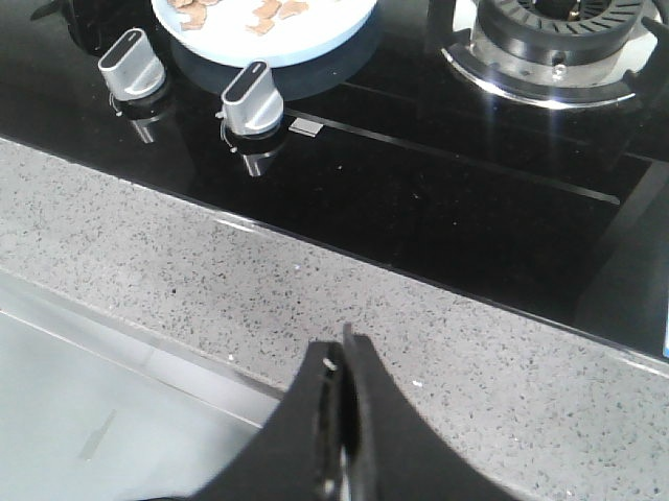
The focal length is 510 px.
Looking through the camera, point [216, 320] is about 0.29 m away.
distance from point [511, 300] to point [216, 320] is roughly 0.16 m
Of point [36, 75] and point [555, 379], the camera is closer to point [555, 379].
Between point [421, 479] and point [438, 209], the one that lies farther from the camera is point [438, 209].
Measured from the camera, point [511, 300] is 0.28 m away.
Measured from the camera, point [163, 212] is 0.33 m away.
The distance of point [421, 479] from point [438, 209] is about 0.26 m.
